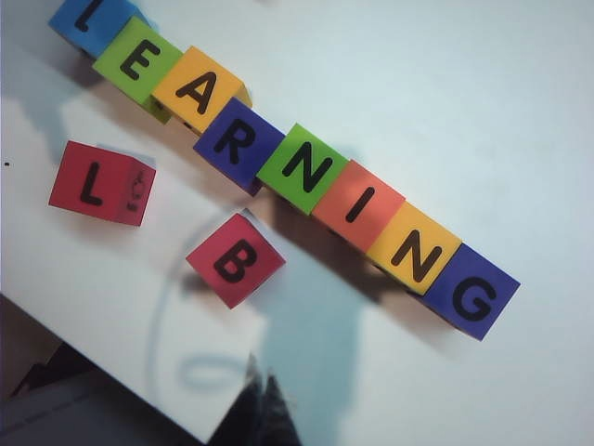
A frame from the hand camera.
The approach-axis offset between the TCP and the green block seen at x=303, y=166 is 22.4 centimeters.
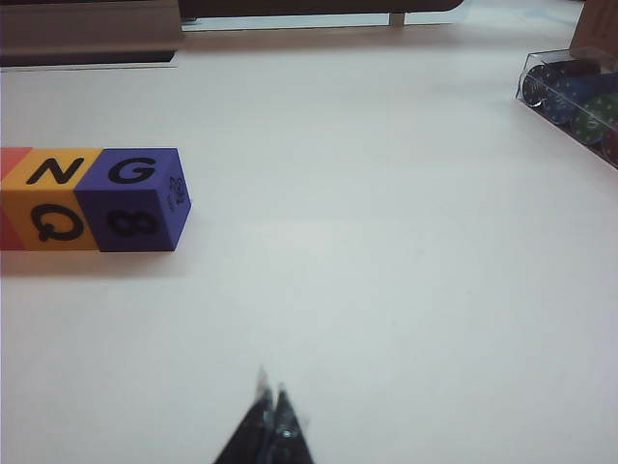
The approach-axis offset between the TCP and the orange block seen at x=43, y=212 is 17.8 centimeters.
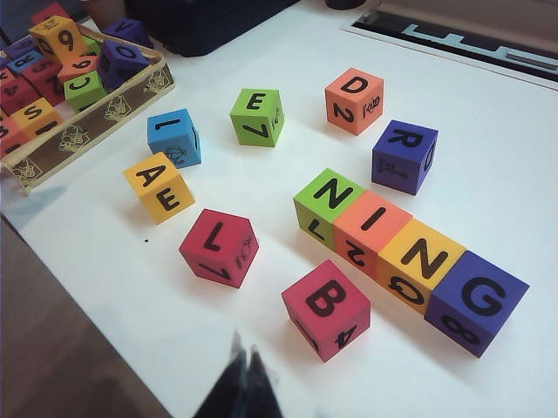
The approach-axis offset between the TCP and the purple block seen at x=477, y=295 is 16.0 centimeters.
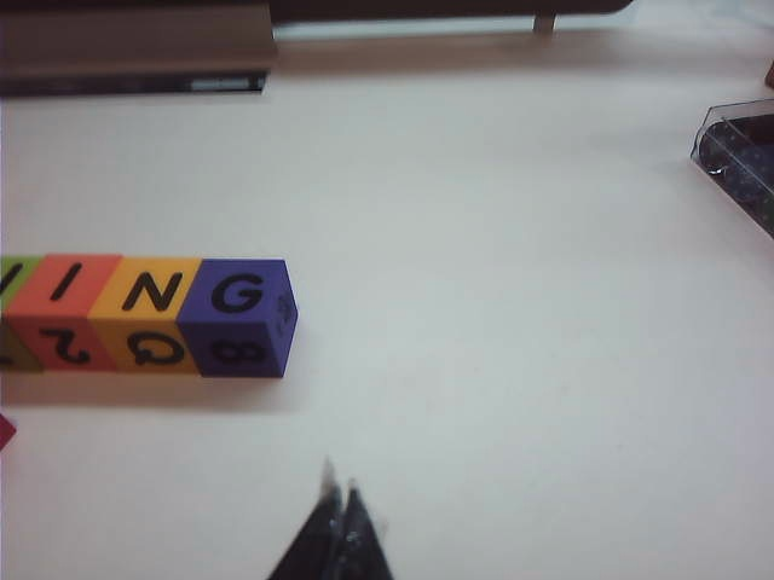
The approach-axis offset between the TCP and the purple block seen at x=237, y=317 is 18.4 centimeters.
